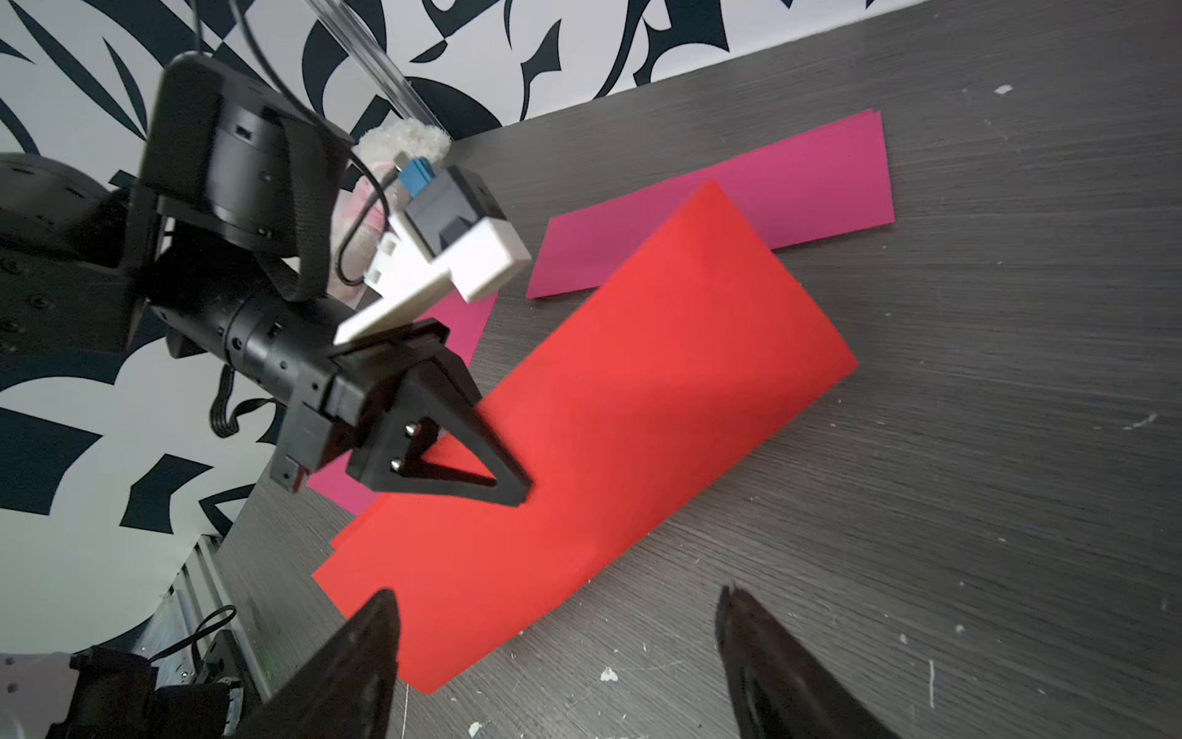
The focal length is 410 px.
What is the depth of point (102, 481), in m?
0.529
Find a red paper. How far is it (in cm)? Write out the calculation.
Pixel: (699, 350)
Edge pixels: (510, 375), (643, 536)
Size in pixels = √((643 - 510)² + (536 - 375)²) = 209 px
Physical size ≈ 10.1 cm
Depth = focal length × physical size / size in pixels = 410 × 10.1 / 209 = 19.8 cm
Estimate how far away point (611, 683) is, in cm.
24.5
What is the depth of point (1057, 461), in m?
0.183
